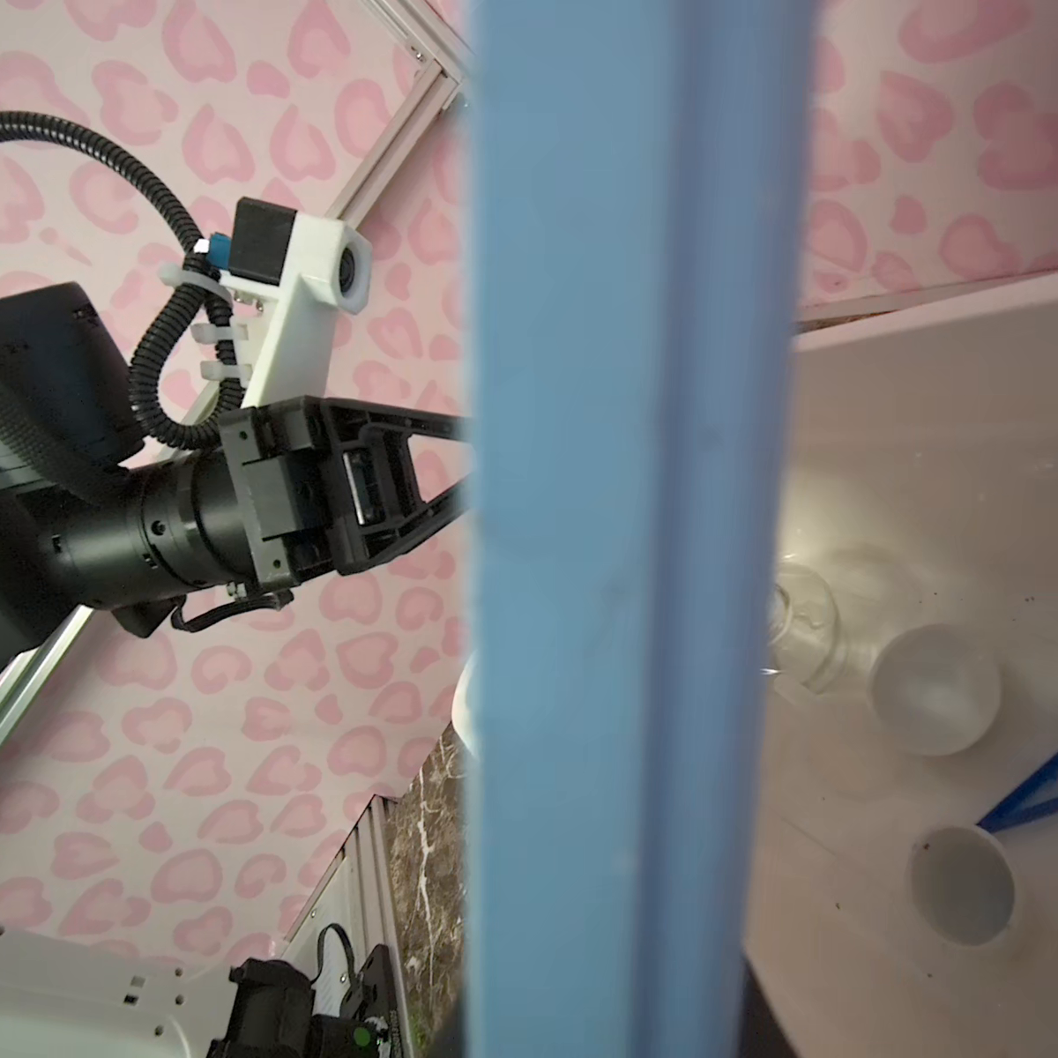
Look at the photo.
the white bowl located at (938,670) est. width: 6.5 centimetres
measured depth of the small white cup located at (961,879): 27.0 centimetres
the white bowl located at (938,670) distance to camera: 32.4 centimetres
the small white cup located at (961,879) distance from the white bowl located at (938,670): 9.7 centimetres
